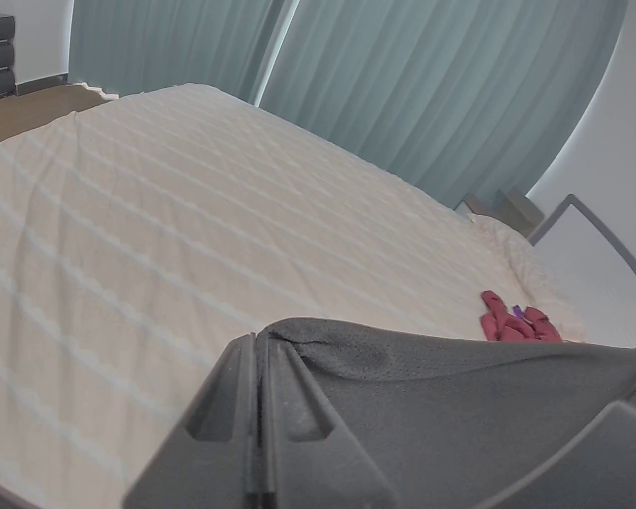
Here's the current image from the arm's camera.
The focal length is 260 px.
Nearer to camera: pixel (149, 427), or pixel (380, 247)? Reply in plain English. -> Pixel (149, 427).
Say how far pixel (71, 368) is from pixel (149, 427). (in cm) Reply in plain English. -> ~10.4 cm
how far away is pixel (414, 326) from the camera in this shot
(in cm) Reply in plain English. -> 51.9 cm from the camera.
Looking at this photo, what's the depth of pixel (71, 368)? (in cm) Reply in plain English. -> Its depth is about 18.7 cm.
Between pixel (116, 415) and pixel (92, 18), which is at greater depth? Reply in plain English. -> pixel (92, 18)
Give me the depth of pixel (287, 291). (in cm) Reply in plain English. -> 42.1 cm or so.
